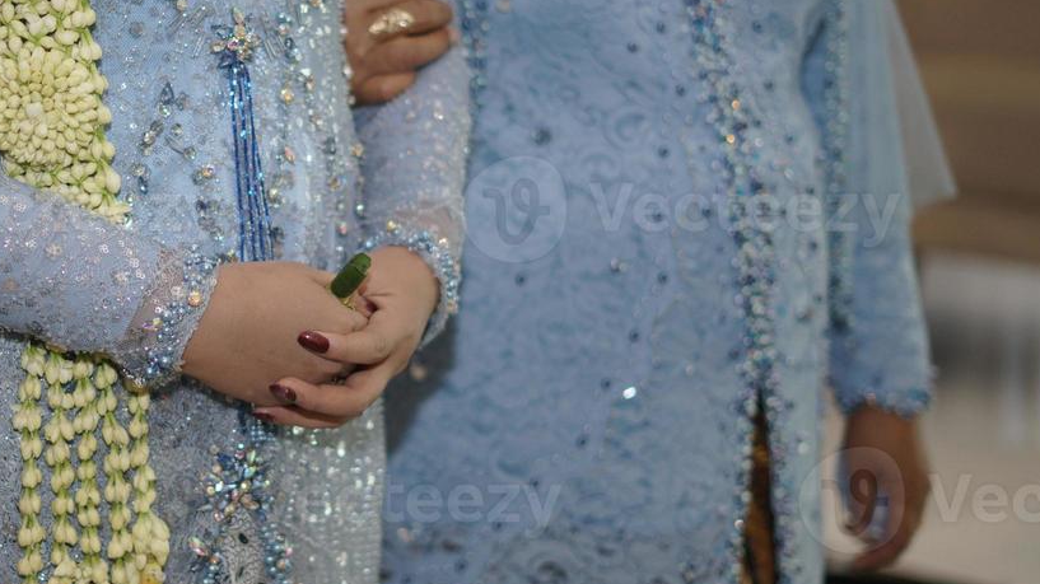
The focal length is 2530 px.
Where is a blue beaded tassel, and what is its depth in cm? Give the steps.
Location: (246, 139)
Edges: (232, 12), (256, 260)
Apparent span = sqrt((256 - 232)**2 + (260 - 12)**2) = 249 px
Real span ~ 14.6 cm
Distance = focal length * real span / apparent span = 2530 * 14.6 / 249 = 148.3 cm
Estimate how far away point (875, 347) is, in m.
1.980
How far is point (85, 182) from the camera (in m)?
1.430
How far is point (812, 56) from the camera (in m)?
1.934
